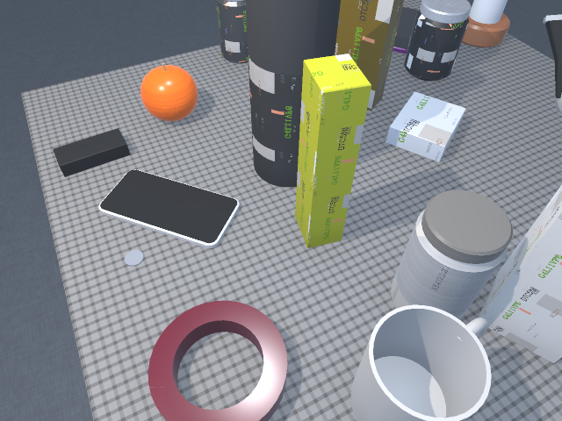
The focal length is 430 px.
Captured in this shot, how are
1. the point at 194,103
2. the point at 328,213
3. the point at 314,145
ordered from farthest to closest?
the point at 194,103
the point at 328,213
the point at 314,145

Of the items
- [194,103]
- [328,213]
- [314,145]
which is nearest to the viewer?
[314,145]

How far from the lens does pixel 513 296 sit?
1.206ft

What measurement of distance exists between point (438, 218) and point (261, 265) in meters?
0.193

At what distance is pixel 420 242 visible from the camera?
345mm

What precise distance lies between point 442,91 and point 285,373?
502 millimetres

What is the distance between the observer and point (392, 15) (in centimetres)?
52.9

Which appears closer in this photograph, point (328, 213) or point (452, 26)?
point (328, 213)

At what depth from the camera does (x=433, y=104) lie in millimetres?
595

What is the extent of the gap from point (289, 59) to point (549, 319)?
0.317m

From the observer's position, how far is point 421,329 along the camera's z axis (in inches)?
13.56

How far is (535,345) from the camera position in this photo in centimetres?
38.9

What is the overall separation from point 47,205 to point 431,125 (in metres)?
0.484

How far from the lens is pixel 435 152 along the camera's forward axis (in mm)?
552

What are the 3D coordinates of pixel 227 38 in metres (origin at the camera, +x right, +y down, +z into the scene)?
(-0.083, -0.268, 0.674)

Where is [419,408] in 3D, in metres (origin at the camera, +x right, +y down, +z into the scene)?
(0.115, 0.165, 0.361)

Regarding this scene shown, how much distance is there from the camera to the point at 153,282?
0.440 metres

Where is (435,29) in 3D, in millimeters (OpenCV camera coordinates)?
(220, -257, 616)

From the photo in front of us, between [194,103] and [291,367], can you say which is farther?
[194,103]

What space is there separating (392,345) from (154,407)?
0.682 feet

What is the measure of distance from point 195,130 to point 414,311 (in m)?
0.396

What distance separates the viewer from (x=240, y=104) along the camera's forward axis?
2.089 feet

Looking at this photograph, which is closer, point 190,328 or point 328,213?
point 190,328
